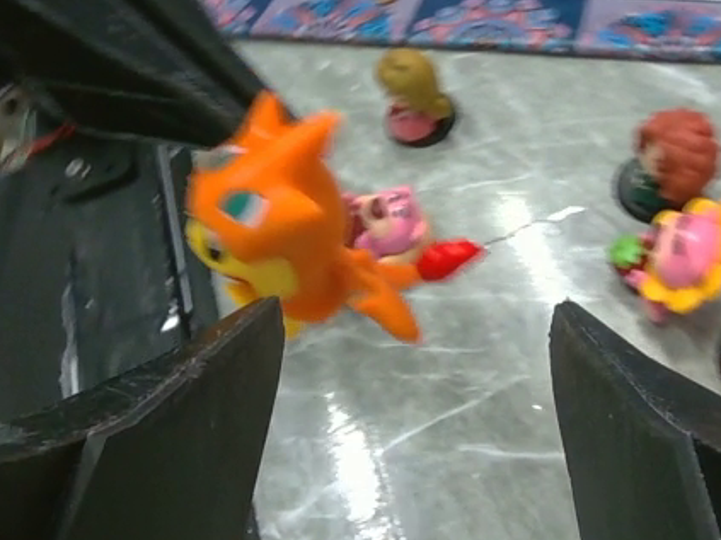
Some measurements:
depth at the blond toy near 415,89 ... 37cm.
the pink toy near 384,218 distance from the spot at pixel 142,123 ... 16cm.
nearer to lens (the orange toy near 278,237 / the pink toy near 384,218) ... The orange toy.
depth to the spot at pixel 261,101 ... 20cm.
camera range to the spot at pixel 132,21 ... 18cm.
